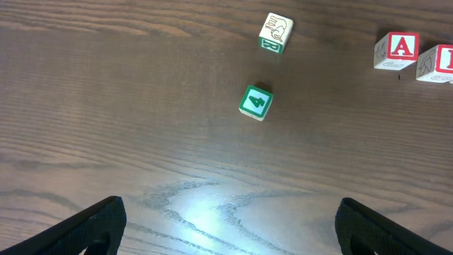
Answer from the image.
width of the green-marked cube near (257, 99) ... 1.2 in
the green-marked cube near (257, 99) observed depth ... 10.0 in
